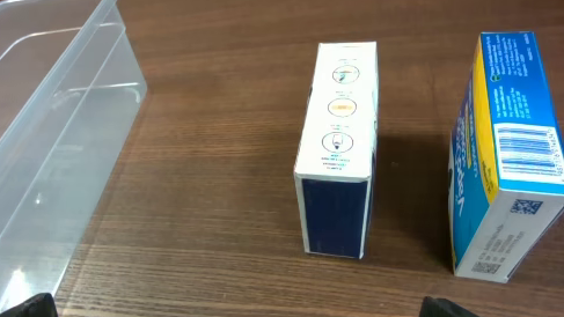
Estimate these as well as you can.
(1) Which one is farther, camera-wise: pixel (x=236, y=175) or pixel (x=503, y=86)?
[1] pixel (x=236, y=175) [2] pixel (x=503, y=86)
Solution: [1] pixel (x=236, y=175)
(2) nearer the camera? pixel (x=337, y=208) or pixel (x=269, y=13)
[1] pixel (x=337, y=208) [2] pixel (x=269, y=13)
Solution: [1] pixel (x=337, y=208)
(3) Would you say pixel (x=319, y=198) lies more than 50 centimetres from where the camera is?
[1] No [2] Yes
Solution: [1] No
